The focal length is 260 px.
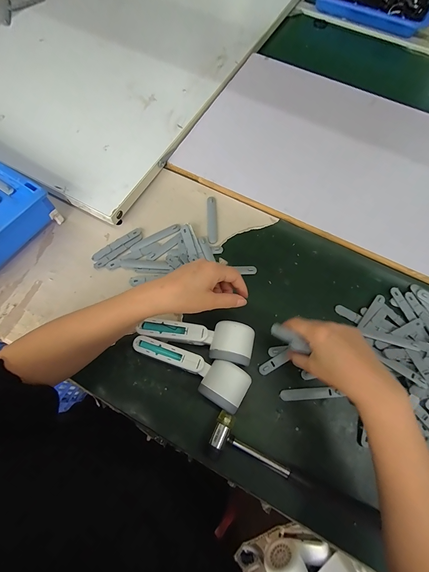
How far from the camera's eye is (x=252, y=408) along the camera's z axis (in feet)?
1.22

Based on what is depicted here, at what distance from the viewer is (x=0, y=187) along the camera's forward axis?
45.8 cm

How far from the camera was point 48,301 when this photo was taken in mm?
424

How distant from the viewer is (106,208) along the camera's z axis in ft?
1.47

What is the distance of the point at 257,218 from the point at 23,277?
0.42 meters

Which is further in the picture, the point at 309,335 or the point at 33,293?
the point at 33,293

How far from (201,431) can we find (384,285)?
0.38m

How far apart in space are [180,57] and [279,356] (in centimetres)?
69.2

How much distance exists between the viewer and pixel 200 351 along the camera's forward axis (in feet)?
1.29

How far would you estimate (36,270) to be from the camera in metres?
0.44

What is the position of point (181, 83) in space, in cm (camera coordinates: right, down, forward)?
(-7.2, -44.0, 56.8)

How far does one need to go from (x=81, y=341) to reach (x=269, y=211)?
376mm

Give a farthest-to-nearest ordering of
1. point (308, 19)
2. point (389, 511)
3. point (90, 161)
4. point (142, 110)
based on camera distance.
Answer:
point (308, 19) > point (142, 110) > point (90, 161) > point (389, 511)

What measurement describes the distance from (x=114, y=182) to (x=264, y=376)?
0.41 metres

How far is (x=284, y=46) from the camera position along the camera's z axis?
0.69 meters

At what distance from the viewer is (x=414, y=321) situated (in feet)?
1.37

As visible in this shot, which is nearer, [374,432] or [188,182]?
[374,432]

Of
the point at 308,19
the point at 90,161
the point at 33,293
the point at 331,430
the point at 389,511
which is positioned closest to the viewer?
the point at 389,511

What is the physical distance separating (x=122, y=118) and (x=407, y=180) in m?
0.64

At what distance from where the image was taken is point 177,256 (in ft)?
1.47

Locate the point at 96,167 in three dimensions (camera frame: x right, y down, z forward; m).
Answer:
(-0.217, -0.218, 0.478)

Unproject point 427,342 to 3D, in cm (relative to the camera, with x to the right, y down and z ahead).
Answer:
(32.9, 8.8, 40.3)

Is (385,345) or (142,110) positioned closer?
(385,345)
